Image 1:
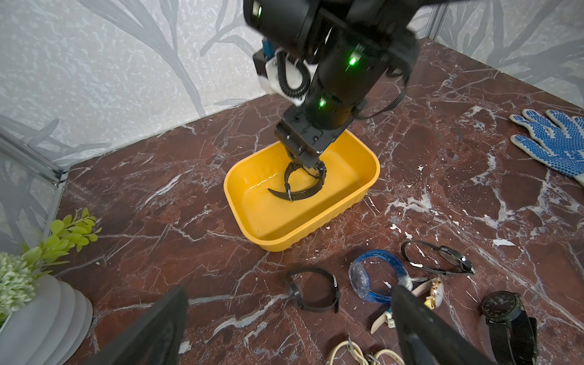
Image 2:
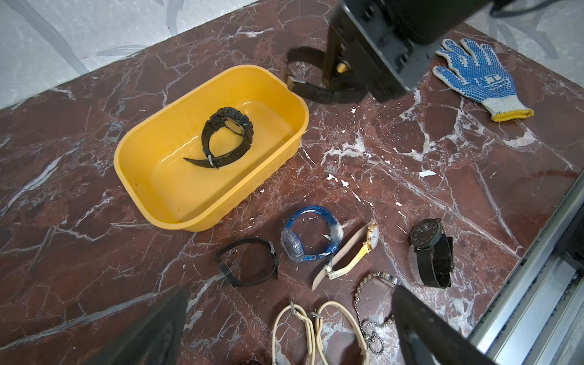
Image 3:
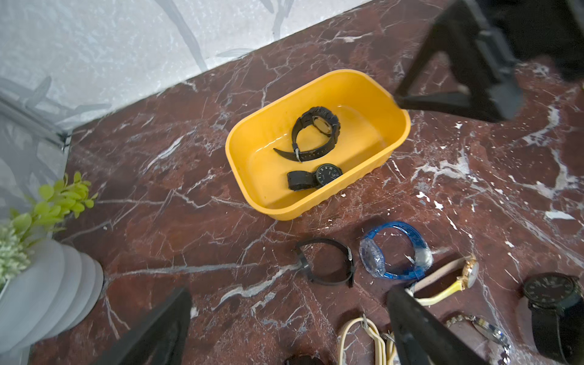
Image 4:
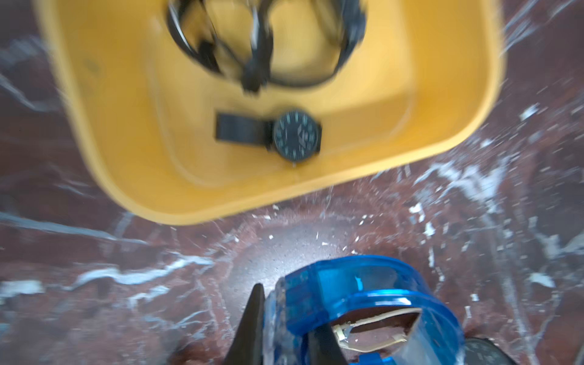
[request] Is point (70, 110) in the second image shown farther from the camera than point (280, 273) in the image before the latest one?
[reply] Yes.
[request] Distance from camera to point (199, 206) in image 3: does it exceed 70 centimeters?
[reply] No.
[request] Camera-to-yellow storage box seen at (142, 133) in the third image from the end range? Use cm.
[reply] 28.0
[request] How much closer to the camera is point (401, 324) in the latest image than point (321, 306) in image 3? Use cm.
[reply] 5.3
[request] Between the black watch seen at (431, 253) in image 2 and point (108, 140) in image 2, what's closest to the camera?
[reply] black watch seen at (431, 253) in image 2
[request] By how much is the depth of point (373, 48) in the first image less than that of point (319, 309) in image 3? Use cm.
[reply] 9.8
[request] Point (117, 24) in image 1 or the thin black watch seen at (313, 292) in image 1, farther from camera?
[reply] point (117, 24) in image 1
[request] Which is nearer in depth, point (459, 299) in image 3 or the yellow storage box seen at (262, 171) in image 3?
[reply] point (459, 299) in image 3
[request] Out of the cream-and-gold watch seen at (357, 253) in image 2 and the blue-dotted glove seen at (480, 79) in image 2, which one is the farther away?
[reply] blue-dotted glove
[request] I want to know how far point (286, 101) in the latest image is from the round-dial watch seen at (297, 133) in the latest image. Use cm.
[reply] 3.0
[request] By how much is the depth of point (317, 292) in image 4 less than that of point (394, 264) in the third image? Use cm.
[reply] 19.3
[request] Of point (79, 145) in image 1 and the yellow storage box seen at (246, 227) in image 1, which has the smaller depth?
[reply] yellow storage box seen at (246, 227) in image 1
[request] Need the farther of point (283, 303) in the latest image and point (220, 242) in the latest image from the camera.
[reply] point (220, 242) in the latest image
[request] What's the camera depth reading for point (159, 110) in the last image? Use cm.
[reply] 16.7
